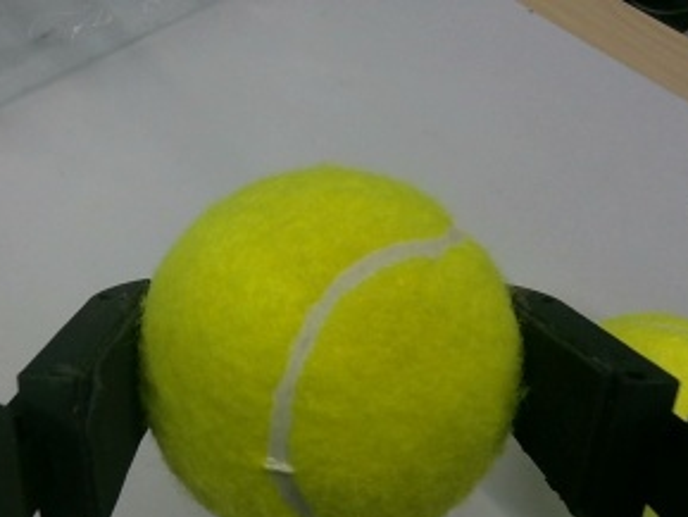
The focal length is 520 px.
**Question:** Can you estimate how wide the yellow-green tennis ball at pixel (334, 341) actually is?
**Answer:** around 0.06 metres

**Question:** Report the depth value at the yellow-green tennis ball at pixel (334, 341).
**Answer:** around 0.07 metres

